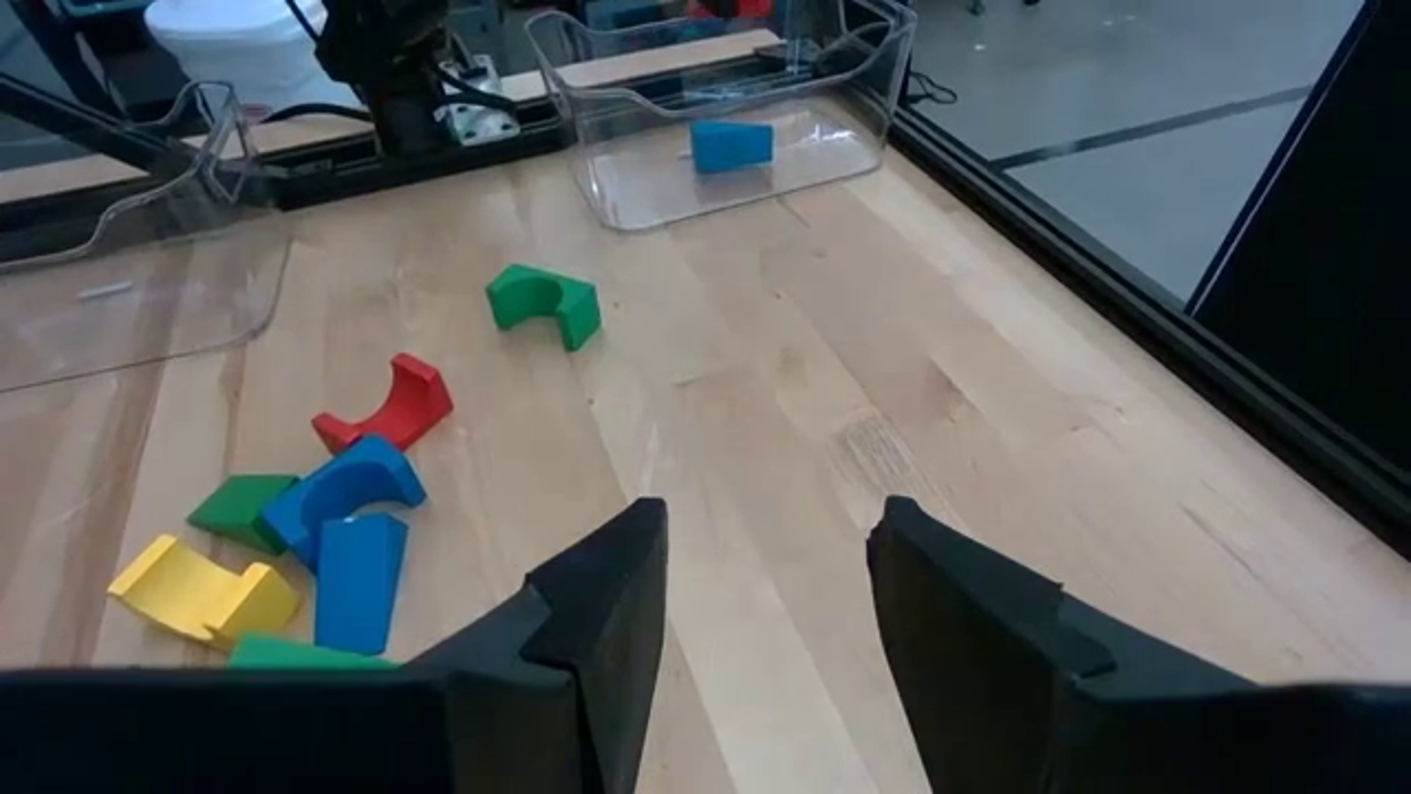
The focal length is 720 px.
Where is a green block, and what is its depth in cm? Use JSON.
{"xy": [532, 294], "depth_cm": 43.2}
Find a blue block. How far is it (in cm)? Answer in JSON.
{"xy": [369, 475], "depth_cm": 33.2}
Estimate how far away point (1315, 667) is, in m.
0.271
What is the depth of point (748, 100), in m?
0.463
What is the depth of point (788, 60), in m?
0.665
